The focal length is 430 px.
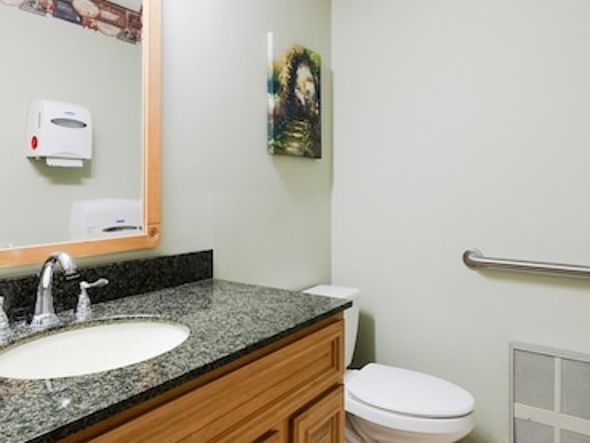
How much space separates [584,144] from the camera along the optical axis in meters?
1.71

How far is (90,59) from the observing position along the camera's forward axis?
1198 millimetres

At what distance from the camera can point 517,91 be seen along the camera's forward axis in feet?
5.95

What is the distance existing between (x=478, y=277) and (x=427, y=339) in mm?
385

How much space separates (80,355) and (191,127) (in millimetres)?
807

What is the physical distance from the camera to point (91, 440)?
66 cm

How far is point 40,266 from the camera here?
3.64 ft

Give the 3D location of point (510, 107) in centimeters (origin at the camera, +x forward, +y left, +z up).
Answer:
(183, -90, 48)

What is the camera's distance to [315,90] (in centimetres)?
206

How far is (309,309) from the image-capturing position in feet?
3.92

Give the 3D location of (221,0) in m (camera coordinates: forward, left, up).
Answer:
(1.59, 0.28, 0.84)

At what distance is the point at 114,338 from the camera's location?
3.58ft

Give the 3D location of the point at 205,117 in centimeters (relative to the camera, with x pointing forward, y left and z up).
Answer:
(155, 33, 38)

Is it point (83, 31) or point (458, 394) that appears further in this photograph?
point (458, 394)

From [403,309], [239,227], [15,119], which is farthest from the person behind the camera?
[403,309]

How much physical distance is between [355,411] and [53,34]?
5.23 feet

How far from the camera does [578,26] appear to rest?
169 centimetres

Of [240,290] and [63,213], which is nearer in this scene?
[63,213]

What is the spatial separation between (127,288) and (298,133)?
103 centimetres

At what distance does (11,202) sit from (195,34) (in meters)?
0.84

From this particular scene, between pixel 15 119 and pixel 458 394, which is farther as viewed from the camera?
pixel 458 394

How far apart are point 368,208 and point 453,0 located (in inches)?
40.8

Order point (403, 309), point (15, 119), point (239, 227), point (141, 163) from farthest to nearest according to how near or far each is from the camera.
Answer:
1. point (403, 309)
2. point (239, 227)
3. point (141, 163)
4. point (15, 119)
